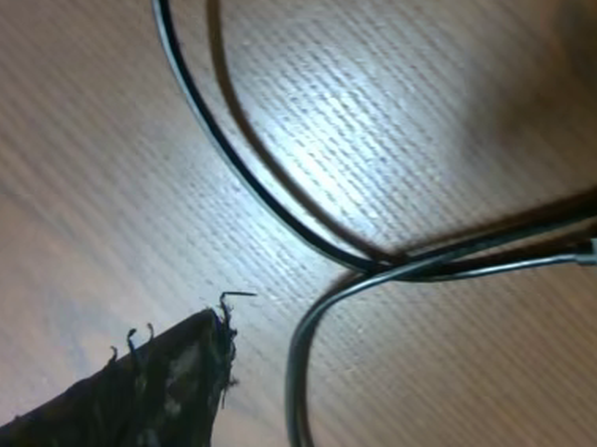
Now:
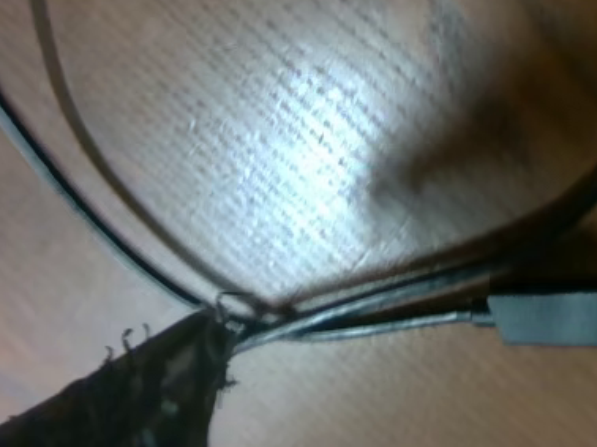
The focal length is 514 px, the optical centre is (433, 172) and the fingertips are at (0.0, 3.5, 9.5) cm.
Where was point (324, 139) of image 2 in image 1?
[452, 106]
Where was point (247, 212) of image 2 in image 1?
[374, 169]
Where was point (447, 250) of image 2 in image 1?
[554, 201]
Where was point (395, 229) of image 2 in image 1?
[507, 184]
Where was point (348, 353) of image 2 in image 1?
[453, 293]
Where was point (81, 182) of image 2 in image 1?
[227, 142]
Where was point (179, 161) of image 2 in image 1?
[320, 124]
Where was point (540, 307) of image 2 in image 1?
out of view
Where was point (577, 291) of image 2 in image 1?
out of view
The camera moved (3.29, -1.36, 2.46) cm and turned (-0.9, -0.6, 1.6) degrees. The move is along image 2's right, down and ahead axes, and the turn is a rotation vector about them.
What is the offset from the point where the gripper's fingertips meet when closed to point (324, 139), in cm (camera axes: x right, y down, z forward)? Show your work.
Same point in image 1: (452, 106)
Lens distortion: small
With the camera's turn undone = (452, 106) rotated by (0.9, 0.6, -1.6) degrees = (455, 97)
Parallax in x = 455 − 324 = 131 px
Pixels from centre = 455 − 433 = 22 px
Depth = (focal length × move right − pixels from centre × move ahead) / parallax = (514 × 3.29 − 22 × 2.46) / 131 = (1691.06 − 54.12) / 131 = 1636.94 / 131 = 12.5 cm
Right of the camera = (x − centre x) × depth / focal length = (324 − 433) × 12.5 / 514 = -2.7 cm
Down from the camera = (y − centre y) × depth / focal length = (139 − 172) × 12.5 / 514 = -0.8 cm
From the fingertips = (right, down, depth) − fingertips = (-2.7, -0.8, 12.5) − (0.0, 3.5, 9.5) = (-2.7, -4.3, 3.0) cm
Is that point where the fingertips would close? no
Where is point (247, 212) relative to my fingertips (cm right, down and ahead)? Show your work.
Same point in image 1: (374, 169)
Lens distortion: small
With the camera's turn undone = (374, 169) rotated by (0.9, 0.6, -1.6) degrees = (379, 163)
Parallax in x = 379 − 247 = 132 px
Pixels from centre = 379 − 433 = -54 px
Depth = (focal length × move right − pixels from centre × move ahead) / parallax = (514 × 3.29 − (-54) × 2.46) / 132 = (1691.06 − (-132.84)) / 132 = 1823.9 / 132 = 13.8 cm
Right of the camera = (x − centre x) × depth / focal length = (247 − 433) × 13.8 / 514 = -5.0 cm
Down from the camera = (y − centre y) × depth / focal length = (212 − 172) × 13.8 / 514 = 1.1 cm
From the fingertips = (right, down, depth) − fingertips = (-5.0, 1.1, 13.8) − (0.0, 3.5, 9.5) = (-5.0, -2.4, 4.3) cm
Is that point where the fingertips would close? no
